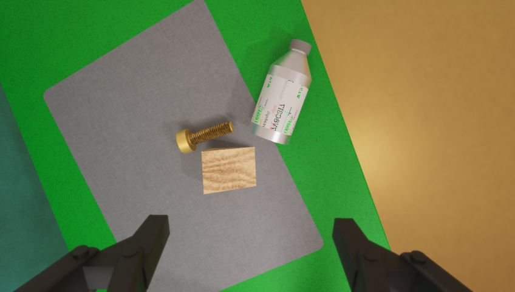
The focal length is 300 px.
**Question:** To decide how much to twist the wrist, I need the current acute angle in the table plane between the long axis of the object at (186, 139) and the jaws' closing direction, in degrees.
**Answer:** 19 degrees.

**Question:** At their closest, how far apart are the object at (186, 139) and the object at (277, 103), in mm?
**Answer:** 26 mm.

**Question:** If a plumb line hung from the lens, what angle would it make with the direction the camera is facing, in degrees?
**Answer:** 9 degrees.

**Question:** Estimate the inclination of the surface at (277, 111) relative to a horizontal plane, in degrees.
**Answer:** 6 degrees.

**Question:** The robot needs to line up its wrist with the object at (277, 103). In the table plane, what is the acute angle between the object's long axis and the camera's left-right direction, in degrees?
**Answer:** 70 degrees.

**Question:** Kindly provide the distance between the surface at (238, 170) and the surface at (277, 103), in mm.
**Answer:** 130 mm.

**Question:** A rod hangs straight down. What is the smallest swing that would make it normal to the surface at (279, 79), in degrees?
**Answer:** 17 degrees.

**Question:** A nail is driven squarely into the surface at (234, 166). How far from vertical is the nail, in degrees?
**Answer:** 36 degrees.

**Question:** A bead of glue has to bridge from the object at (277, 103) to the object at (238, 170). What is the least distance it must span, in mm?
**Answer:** 26 mm.

